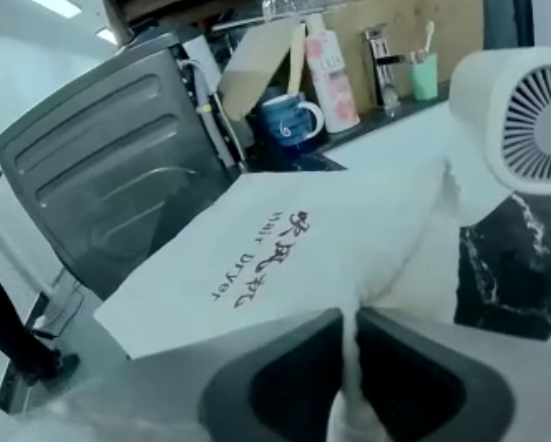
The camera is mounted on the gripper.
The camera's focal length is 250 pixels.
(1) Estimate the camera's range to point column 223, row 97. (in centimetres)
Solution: approximately 61.9 cm
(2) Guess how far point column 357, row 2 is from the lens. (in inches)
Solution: approximately 14.2 in
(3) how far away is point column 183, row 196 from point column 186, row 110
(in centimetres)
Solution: approximately 21.4 cm
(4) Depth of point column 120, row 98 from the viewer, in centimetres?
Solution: approximately 48.1 cm
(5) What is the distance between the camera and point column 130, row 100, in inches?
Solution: approximately 19.2 in
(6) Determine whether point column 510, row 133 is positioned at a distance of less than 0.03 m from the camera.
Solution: no
